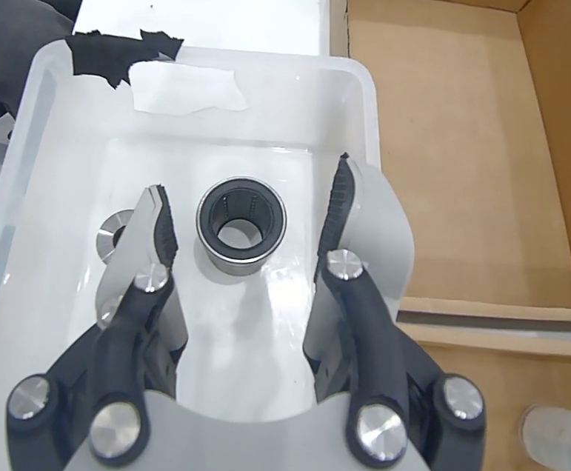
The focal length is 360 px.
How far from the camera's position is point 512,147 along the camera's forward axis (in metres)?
0.313

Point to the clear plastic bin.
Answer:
(202, 58)

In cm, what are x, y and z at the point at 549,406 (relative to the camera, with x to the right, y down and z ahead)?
(19.1, 12.4, 26.8)

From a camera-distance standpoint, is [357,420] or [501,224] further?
[501,224]

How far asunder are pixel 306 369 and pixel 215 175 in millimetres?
158

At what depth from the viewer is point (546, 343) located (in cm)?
20.9

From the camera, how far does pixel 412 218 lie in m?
0.287

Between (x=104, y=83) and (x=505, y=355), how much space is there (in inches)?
13.41

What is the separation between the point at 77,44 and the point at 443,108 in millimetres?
295

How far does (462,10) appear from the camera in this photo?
341 mm

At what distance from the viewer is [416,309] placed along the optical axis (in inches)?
8.07

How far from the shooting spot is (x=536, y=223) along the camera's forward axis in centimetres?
29.9

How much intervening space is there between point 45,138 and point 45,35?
0.903ft

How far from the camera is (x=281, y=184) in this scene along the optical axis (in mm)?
284

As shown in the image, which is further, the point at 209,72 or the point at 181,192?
the point at 181,192

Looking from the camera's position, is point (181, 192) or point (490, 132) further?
point (490, 132)

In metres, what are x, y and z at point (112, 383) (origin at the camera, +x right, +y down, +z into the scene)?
(-0.032, 0.028, 0.067)

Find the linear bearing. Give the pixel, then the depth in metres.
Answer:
[239, 260], 0.197 metres

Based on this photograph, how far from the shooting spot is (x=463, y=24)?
33.7 centimetres
